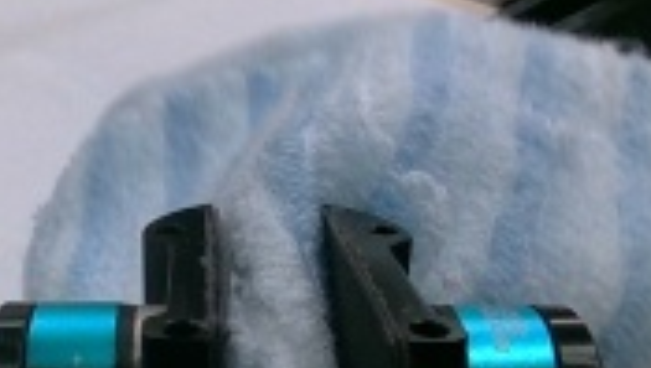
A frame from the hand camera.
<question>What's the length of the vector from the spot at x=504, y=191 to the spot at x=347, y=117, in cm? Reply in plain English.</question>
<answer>Around 2.6 cm, point to point.</answer>
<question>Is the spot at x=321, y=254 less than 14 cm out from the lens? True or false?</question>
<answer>True.</answer>
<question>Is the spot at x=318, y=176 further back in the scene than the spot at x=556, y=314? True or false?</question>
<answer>True.</answer>
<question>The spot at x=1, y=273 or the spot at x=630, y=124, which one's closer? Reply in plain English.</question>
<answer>The spot at x=630, y=124, by the look of it.</answer>
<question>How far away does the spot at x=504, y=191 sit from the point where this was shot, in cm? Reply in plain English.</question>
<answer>About 12.9 cm.</answer>
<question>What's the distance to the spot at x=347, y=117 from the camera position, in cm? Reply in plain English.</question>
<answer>The camera is 12.9 cm from the spot at x=347, y=117.</answer>
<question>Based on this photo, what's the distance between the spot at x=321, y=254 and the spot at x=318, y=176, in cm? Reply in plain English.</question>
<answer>Estimated: 2.0 cm.</answer>
